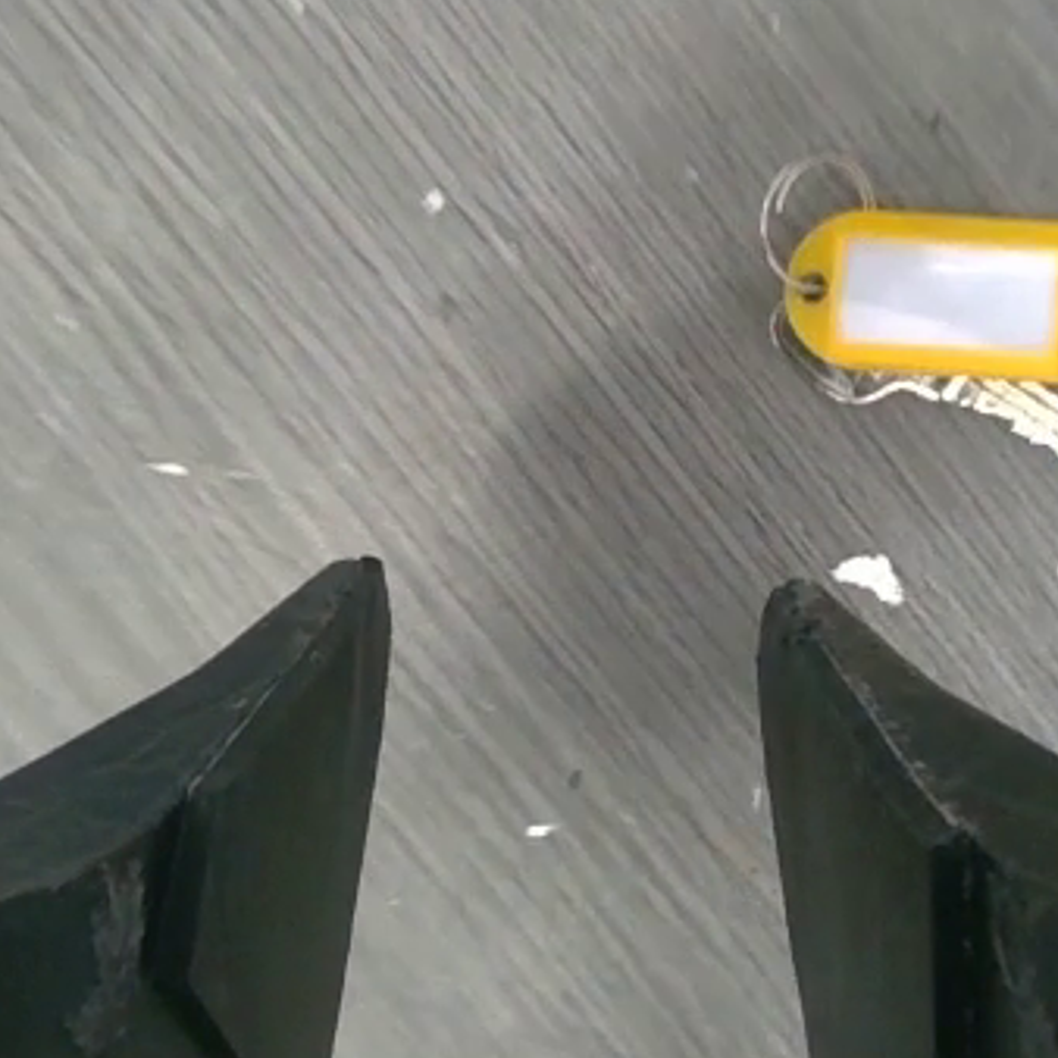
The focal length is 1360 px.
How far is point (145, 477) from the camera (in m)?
0.202
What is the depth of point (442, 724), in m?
0.204
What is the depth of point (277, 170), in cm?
19.5
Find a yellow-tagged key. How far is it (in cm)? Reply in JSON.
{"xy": [937, 292], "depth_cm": 18.4}
